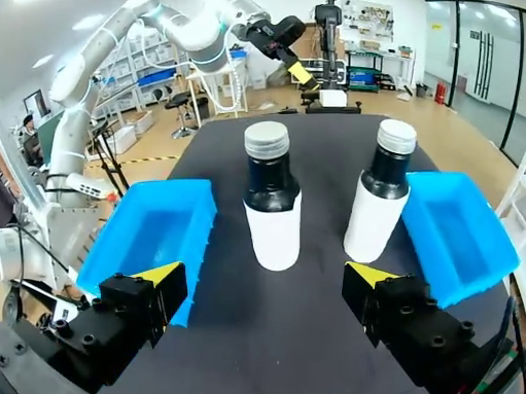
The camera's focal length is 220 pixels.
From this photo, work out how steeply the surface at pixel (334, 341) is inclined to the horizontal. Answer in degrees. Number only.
0
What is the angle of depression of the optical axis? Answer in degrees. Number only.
43
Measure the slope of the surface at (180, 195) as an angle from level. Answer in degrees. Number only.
83
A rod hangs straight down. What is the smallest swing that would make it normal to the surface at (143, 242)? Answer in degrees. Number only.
3
